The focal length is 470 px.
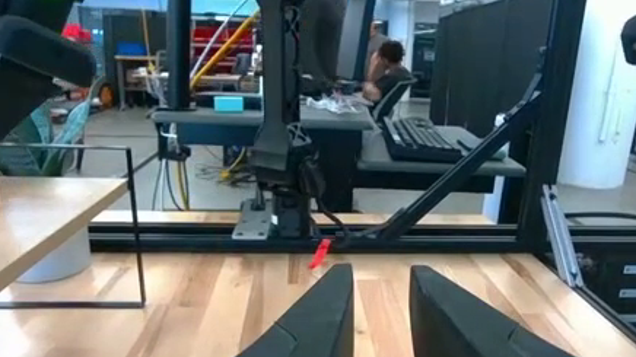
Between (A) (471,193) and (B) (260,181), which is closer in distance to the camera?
(B) (260,181)

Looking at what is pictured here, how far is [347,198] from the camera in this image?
39.96 inches

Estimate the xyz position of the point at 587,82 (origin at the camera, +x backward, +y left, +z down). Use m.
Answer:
(-3.555, -2.070, -0.738)

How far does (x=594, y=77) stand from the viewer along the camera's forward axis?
354.0 cm

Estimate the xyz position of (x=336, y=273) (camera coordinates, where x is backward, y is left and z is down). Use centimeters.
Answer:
(-9.9, -0.4, 2.0)

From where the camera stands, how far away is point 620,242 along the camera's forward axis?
70.3cm

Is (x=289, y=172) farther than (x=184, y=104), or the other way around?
(x=184, y=104)

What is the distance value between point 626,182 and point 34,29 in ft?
14.63

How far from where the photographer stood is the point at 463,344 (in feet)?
0.22

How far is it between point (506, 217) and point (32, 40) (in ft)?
2.38

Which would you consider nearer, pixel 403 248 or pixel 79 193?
pixel 79 193

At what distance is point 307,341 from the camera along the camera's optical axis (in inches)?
2.65

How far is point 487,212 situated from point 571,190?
10.698ft

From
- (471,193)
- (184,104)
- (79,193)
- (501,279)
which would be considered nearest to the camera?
(79,193)

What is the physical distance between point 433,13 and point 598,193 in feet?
6.39

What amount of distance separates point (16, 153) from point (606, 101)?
402.8 cm

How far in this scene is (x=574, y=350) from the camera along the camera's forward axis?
0.45 metres

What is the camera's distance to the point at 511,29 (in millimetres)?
2548

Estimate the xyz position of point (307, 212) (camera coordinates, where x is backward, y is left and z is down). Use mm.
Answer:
(-683, 15, 49)

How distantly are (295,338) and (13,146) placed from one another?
1.735 ft

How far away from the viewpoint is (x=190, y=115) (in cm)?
100.2

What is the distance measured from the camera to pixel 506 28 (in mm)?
2505

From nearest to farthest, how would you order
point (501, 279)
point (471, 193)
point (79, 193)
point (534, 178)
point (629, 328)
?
point (79, 193) < point (629, 328) < point (501, 279) < point (534, 178) < point (471, 193)
